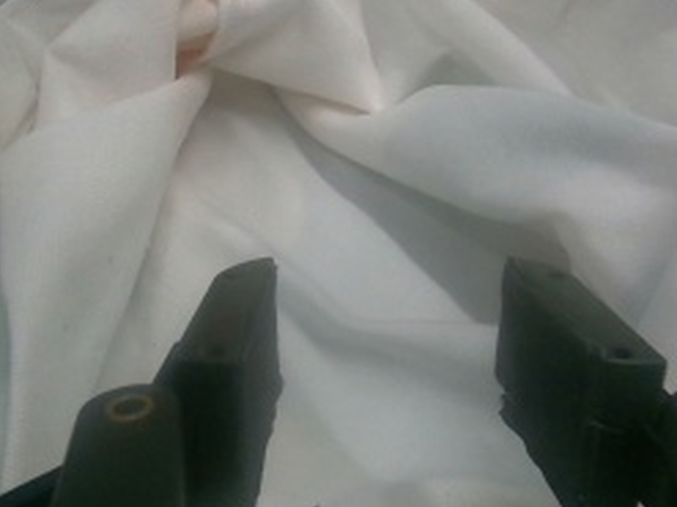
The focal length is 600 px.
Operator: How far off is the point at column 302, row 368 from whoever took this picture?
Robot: 17.3 centimeters.
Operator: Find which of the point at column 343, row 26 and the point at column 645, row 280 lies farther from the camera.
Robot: The point at column 343, row 26.
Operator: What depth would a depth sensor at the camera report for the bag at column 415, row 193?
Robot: 21.8 centimeters.
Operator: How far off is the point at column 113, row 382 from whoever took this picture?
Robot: 17.0 centimeters.
